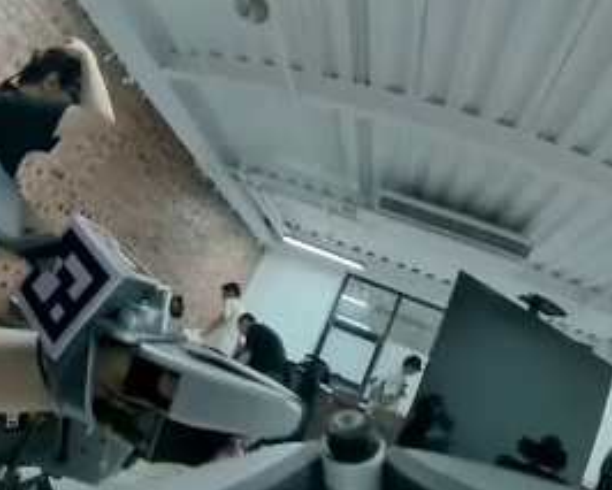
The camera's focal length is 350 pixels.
Compute the depth of the spot at x=514, y=139 in camera coordinates. No need to be exact. Write numbers in words.
One hundred ninety-two centimetres.

What's the camera depth reading for the spot at x=102, y=58? No need to be exact. Write numbers in words.
Two hundred twenty-nine centimetres.

200 centimetres — is the spot at x=447, y=353 closer than that to the camera? (yes/no)
Yes.

Straight-line distance, the spot at x=509, y=389 to the spot at x=447, y=353? No need to be exact. Write numbers in words.
Thirty-seven centimetres.

How do the spot at x=541, y=422 and the spot at x=511, y=265 compare, which is closer to the camera?
The spot at x=541, y=422.

